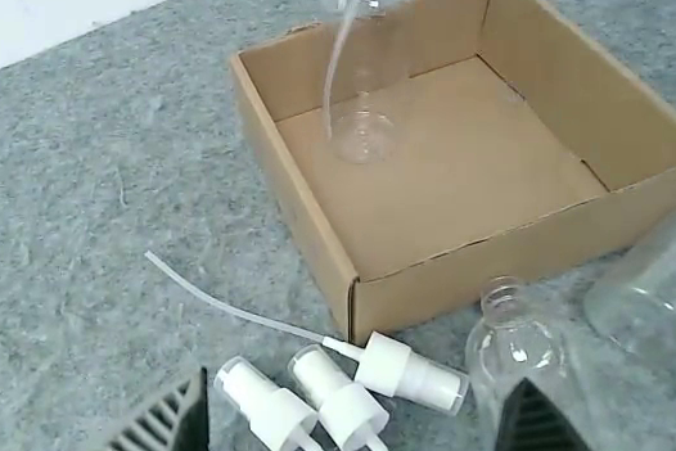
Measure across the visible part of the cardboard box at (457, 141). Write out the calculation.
Physical size ≈ 18.1 cm
Edge pixels: (279, 204), (637, 78)
Apparent size = sqrt((637 - 279)^2 + (204 - 78)^2) = 380 px
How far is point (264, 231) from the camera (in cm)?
32.4
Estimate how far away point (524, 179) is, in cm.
32.3
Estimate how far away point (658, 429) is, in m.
0.23
